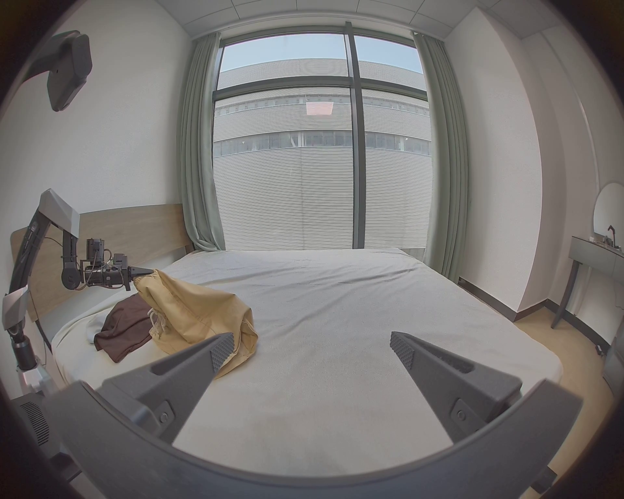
Q: camera to pixel (225, 241) distance pls
A: ~1587 mm
Q: Quick check: how far is pixel (345, 241) from pixel (337, 328)?
A: ~1196 mm
Q: Is it pixel (337, 328) or pixel (345, 241) that's farther from the camera?
A: pixel (345, 241)
Q: Quick one: depth of pixel (363, 309)?
A: ~602 mm
